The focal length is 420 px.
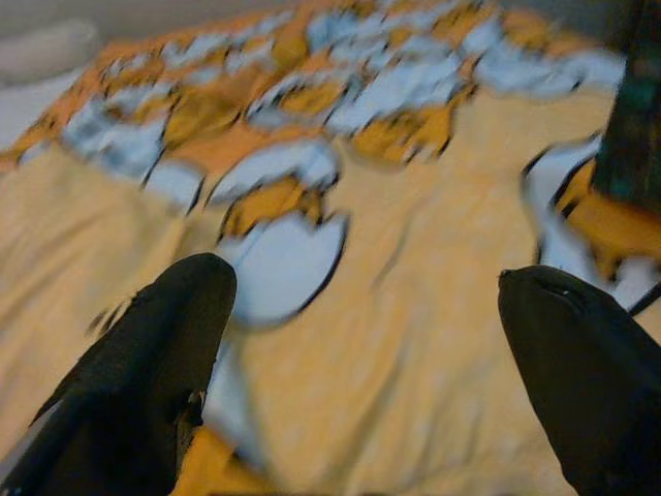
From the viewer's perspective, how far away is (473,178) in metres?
0.361

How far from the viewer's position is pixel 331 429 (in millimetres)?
237

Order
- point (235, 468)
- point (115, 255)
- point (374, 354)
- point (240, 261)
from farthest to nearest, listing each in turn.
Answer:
1. point (240, 261)
2. point (115, 255)
3. point (374, 354)
4. point (235, 468)

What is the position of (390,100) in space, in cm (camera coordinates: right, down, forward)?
(7.5, -18.2, 51.5)

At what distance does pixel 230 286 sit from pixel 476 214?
266 millimetres

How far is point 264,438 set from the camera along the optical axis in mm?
236

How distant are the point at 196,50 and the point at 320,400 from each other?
94.1 centimetres

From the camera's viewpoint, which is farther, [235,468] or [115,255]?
[115,255]

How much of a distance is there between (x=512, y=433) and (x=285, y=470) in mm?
125

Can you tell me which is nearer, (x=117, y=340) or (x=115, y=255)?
(x=117, y=340)

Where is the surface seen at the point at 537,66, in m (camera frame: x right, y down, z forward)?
(0.252, -0.221, 0.504)

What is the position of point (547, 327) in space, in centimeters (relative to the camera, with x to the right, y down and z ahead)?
(4.2, 1.5, 8.1)

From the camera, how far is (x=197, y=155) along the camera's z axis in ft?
1.685

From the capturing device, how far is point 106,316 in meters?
0.261

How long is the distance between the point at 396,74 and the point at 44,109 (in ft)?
2.486

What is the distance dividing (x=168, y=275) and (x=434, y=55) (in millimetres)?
623

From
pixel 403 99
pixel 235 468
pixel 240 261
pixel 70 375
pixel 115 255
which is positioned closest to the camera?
pixel 70 375

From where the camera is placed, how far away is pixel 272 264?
1.122 feet

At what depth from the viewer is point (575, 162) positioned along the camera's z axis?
34.1 centimetres

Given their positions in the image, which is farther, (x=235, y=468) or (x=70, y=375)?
(x=235, y=468)

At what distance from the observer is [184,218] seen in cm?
34.7

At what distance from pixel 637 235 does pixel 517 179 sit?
9.7 centimetres

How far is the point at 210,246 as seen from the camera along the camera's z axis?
36.1 cm
